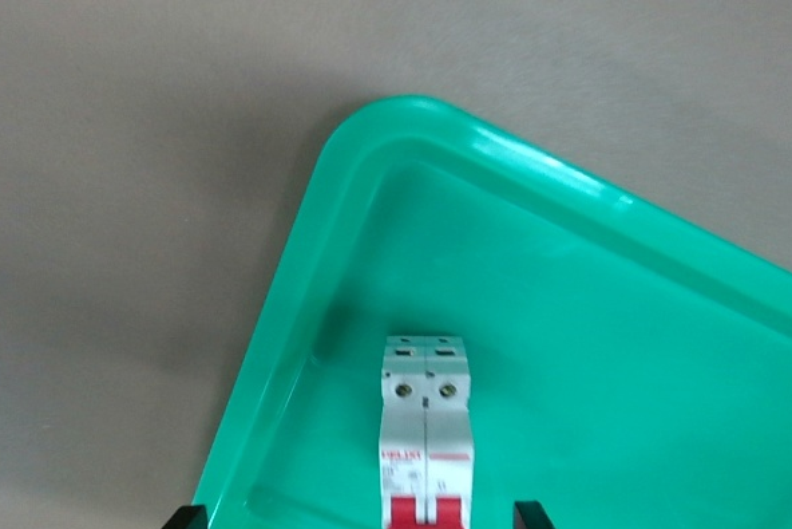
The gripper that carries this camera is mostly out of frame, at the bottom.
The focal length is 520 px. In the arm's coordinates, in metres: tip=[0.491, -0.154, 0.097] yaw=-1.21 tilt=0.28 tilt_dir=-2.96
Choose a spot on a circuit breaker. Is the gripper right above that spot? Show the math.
Circuit breaker: pixel (426, 439)
Where the gripper would land: (380, 372)
Error right in the picture: about 0.021 m
Error up in the picture: about 0.006 m (measured in the arm's xy plane; from this camera angle, the point appears below the landing spot)
Picture right, in the arm's axes = (cos(yaw), sin(yaw)) = (cos(-1.21), sin(-1.21)) = (0.353, -0.936)
Picture up, in the arm's axes = (-sin(yaw), cos(yaw)) = (0.936, 0.353)
Move = error right * picture right + error up * picture up = 0.021 * (0.353, -0.936) + 0.006 * (0.936, 0.353) = (0.013, -0.018) m
Goal = tip + move = (0.491, -0.154) + (0.013, -0.018) = (0.504, -0.172) m
Length of the move = sqrt(0.013^2 + (-0.018)^2) = 0.022 m
Lined up (within 0.02 m)? 0.022 >= 0.02, so no
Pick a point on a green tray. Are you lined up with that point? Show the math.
Green tray: pixel (633, 335)
Where the gripper would land: (380, 372)
Error right in the picture: about 0.118 m
Error up in the picture: about 0.021 m
Picture right, in the arm's axes = (cos(yaw), sin(yaw)) = (cos(-1.21), sin(-1.21)) = (0.353, -0.936)
Picture up, in the arm's axes = (-sin(yaw), cos(yaw)) = (0.936, 0.353)
Move = error right * picture right + error up * picture up = 0.118 * (0.353, -0.936) + 0.021 * (0.936, 0.353) = (0.061, -0.103) m
Goal = tip + move = (0.491, -0.154) + (0.061, -0.103) = (0.552, -0.257) m
Length of the move = sqrt(0.061^2 + (-0.103)^2) = 0.120 m
Lined up (within 0.02 m)? 0.120 >= 0.02, so no
